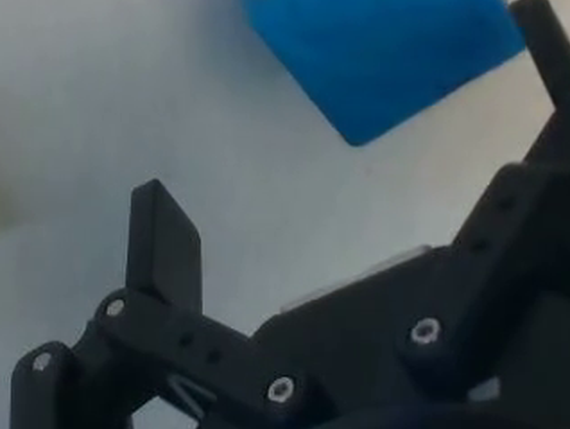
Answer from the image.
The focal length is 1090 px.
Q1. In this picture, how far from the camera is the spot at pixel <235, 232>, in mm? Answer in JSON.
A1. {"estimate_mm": 352}

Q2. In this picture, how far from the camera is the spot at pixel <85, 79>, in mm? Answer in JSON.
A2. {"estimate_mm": 310}

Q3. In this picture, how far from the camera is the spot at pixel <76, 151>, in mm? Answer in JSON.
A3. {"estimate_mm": 325}

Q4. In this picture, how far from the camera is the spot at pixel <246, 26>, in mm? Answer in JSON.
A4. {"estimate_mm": 305}

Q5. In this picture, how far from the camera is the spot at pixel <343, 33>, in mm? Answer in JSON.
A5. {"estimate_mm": 252}

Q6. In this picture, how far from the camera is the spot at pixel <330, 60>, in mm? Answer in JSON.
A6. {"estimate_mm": 256}

